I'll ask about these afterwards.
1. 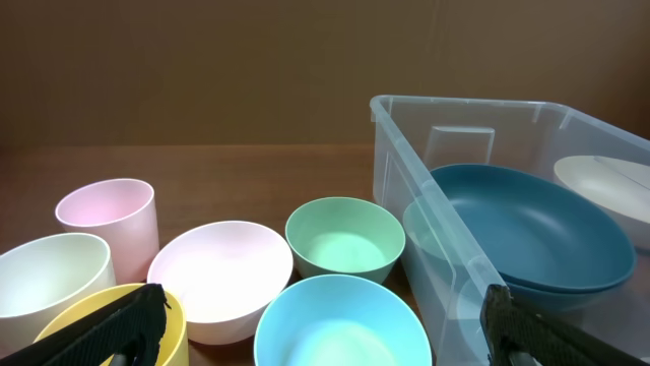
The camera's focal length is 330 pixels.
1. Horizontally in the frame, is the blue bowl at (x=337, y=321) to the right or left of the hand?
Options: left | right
right
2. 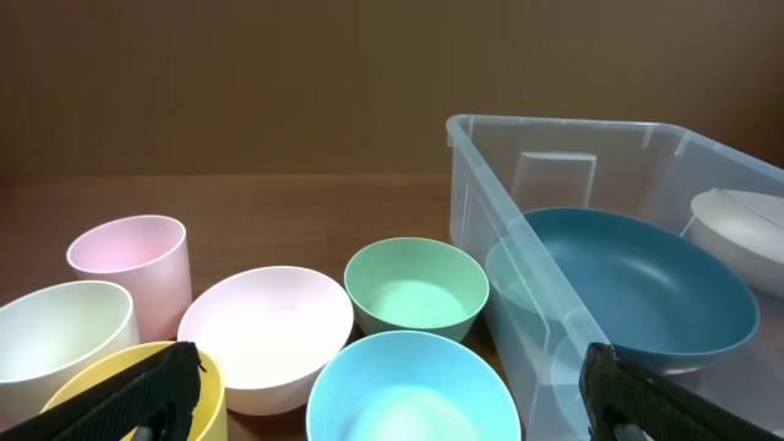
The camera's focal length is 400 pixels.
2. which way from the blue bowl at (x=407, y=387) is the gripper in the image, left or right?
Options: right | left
left
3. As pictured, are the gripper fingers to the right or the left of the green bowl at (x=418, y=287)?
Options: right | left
left
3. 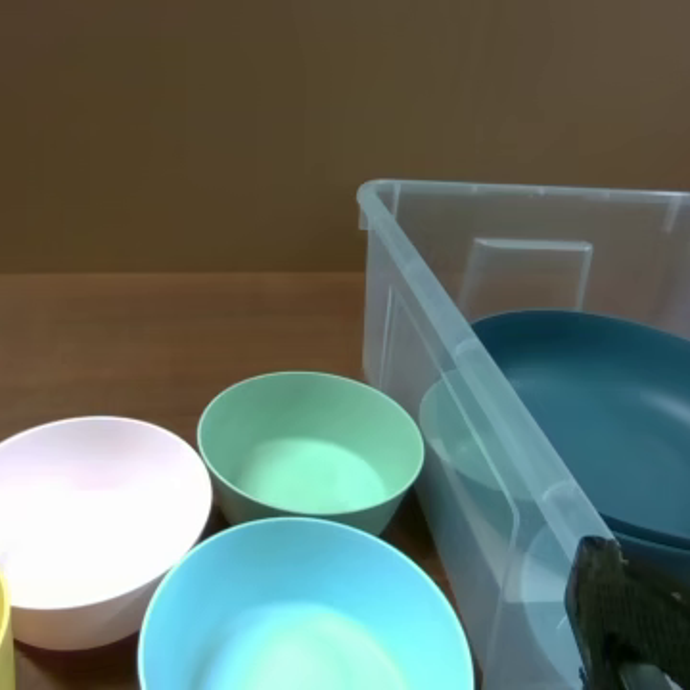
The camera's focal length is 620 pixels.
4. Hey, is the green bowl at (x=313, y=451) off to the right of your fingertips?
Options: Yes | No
Yes
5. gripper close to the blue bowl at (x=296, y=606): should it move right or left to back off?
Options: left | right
left
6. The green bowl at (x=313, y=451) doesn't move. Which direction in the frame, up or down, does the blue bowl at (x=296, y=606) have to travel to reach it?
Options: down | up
up
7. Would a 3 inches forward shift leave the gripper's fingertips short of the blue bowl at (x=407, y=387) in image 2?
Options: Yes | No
Yes
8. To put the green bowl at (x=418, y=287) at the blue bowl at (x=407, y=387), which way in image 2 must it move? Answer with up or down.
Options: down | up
down
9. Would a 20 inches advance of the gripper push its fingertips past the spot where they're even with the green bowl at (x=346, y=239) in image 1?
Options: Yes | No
Yes
